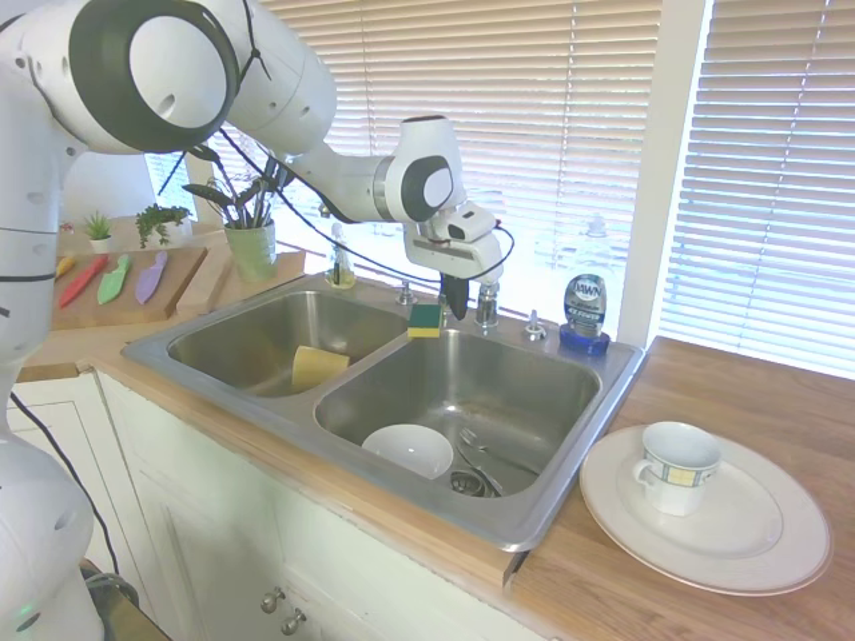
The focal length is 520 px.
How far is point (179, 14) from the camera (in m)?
0.34
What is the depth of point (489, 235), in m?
0.81
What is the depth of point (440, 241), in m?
0.84
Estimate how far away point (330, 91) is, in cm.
52.4
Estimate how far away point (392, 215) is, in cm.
72.0
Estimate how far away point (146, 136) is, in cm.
35.2
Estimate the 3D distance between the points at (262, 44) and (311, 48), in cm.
6.7
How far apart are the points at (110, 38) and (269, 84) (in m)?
0.16
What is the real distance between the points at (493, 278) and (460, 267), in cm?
6.3
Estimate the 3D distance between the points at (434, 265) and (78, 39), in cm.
61.9
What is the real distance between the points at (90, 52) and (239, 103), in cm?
15.5
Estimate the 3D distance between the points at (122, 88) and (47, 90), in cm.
7.8
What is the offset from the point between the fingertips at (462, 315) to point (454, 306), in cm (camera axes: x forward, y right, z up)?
-1.7, -1.5, 1.6
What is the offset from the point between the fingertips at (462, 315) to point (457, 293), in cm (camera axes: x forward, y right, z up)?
-4.4, -1.2, 3.9
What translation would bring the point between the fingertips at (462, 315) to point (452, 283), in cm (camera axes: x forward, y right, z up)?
-4.6, -2.1, 5.5
